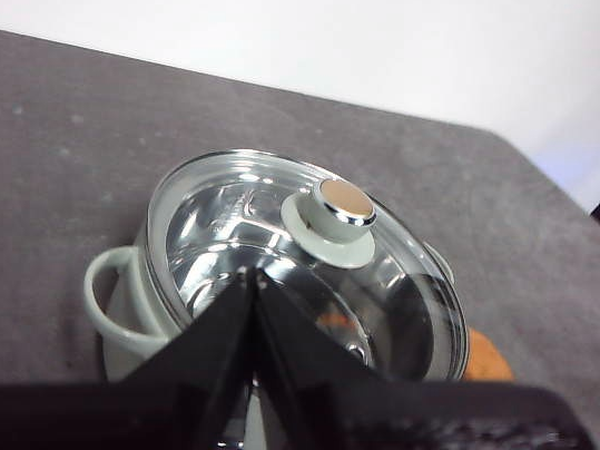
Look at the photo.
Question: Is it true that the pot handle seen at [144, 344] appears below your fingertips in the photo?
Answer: yes

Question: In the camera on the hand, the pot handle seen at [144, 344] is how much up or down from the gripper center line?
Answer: down 107 mm

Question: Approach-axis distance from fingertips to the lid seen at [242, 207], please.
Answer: roughly 280 mm

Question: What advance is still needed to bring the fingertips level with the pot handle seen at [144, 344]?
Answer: roughly 113 mm

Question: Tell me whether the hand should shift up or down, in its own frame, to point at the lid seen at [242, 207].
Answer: down

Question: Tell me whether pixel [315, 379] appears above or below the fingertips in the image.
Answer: below

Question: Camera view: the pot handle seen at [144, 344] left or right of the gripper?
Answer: left

